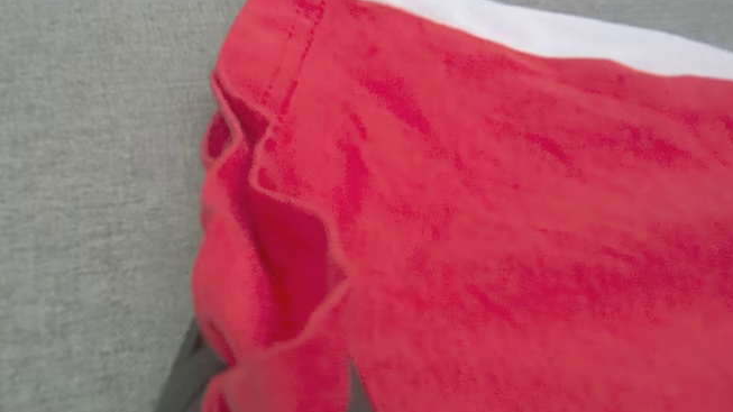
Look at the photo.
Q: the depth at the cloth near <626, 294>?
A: About 122 mm from the camera.
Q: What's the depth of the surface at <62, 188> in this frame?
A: It's about 113 mm away.
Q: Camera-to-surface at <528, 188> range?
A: That's 132 mm.
